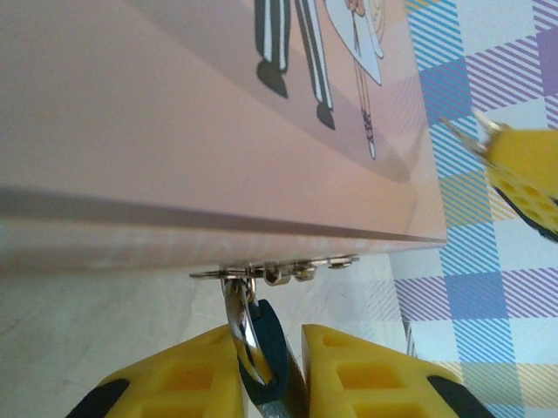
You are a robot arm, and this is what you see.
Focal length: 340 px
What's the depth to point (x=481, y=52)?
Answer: Its depth is about 503 millimetres.
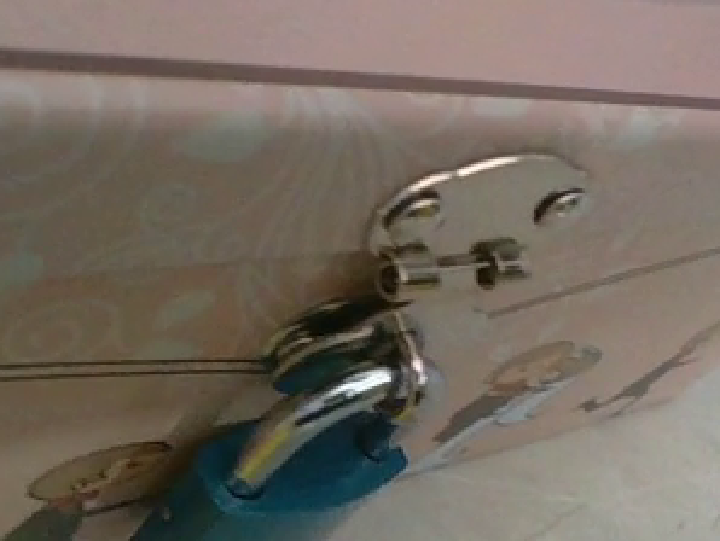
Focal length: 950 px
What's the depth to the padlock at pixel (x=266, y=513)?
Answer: Its depth is about 94 millimetres.
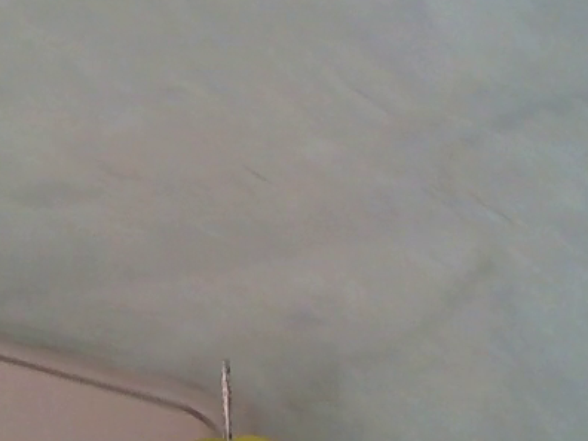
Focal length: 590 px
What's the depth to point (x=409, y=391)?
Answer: Its depth is about 220 millimetres.
